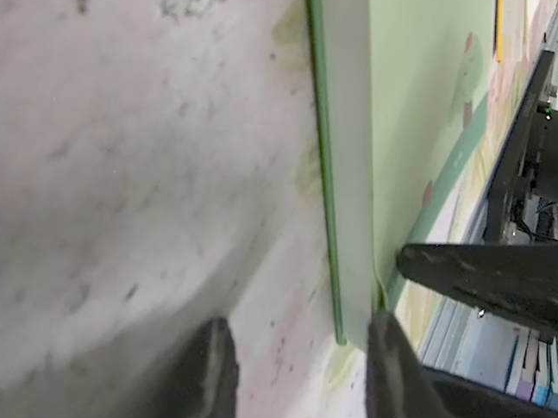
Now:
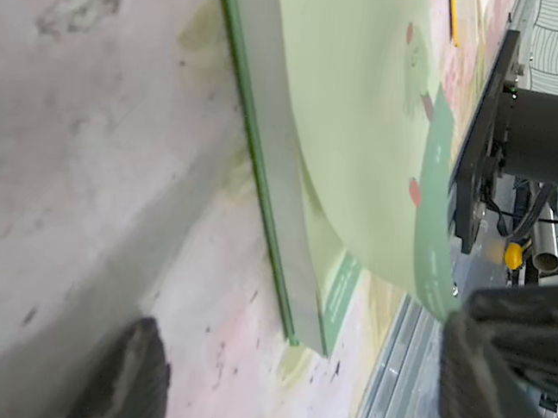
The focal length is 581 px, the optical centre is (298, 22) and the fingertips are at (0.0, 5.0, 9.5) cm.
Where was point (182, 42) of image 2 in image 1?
[274, 35]
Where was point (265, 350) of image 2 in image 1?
[317, 350]
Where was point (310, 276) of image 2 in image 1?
[364, 280]
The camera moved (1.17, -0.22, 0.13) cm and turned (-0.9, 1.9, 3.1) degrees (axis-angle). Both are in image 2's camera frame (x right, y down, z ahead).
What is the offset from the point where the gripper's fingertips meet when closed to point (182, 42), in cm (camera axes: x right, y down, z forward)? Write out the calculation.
Match in image 1: (274, 35)
Lens distortion: small
Without the rotation = (274, 35) rotated by (0.9, -1.9, -3.1) degrees = (255, 28)
Disparity in x = 255 − 182 = 73 px
Pixels from centre = 255 − 298 = -43 px
Depth = (focal length × move right − pixels from centre × move ahead) ÷ disparity = (581 × 1.17 − (-43) × 0.13) ÷ 73 = (679.77 − (-5.59)) ÷ 73 = 685.36 ÷ 73 = 9.4 cm
Right of the camera = (x − centre x) × depth ÷ focal length = (182 − 298) × 9.4 ÷ 581 = -1.9 cm
Down from the camera = (y − centre y) × depth ÷ focal length = (42 − 22) × 9.4 ÷ 581 = 0.3 cm
From the fingertips = (right, down, depth) − fingertips = (-1.9, 0.3, 9.4) − (0.0, 5.0, 9.5) = (-1.9, -4.7, -0.1) cm
Between the fingers? no
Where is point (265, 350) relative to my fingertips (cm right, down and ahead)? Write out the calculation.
Match in image 1: (317, 350)
Lens distortion: small
Without the rotation = (317, 350) rotated by (0.9, -1.9, -3.1) degrees = (315, 337)
Disparity in x = 315 − 265 = 50 px
Pixels from centre = 315 − 298 = 17 px
Depth = (focal length × move right − pixels from centre × move ahead) ÷ disparity = (581 × 1.17 − 17 × 0.13) ÷ 50 = (679.77 − 2.21) ÷ 50 = 677.56 ÷ 50 = 13.6 cm
Right of the camera ≈ -0.8 cm
Down from the camera ≈ 7.2 cm
From the fingertips = (right, down, depth) − fingertips = (-0.8, 7.2, 13.6) − (0.0, 5.0, 9.5) = (-0.8, 2.2, 4.1) cm
Between the fingers? no
